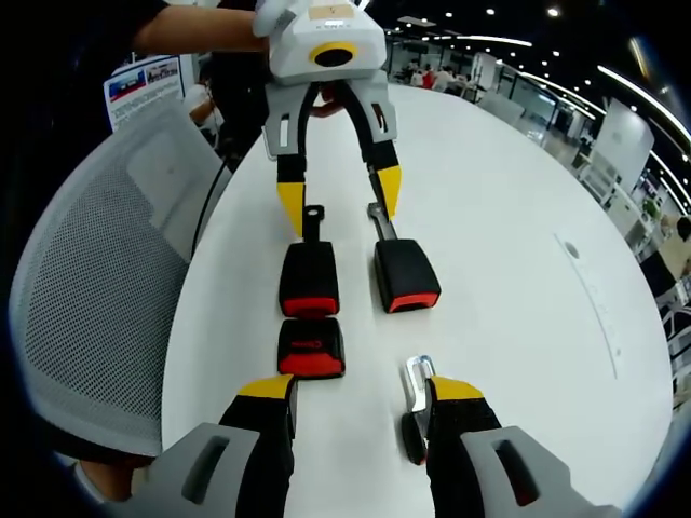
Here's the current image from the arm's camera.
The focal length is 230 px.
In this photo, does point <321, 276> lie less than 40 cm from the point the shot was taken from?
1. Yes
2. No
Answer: 1
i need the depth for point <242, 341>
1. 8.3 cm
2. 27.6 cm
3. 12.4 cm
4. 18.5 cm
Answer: 4
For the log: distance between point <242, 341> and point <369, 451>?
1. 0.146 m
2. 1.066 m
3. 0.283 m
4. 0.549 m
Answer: 1
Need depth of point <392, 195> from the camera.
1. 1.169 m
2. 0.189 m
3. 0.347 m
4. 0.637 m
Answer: 2
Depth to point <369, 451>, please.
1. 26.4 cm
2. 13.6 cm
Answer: 2
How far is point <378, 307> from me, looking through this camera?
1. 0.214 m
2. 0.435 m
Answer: 1
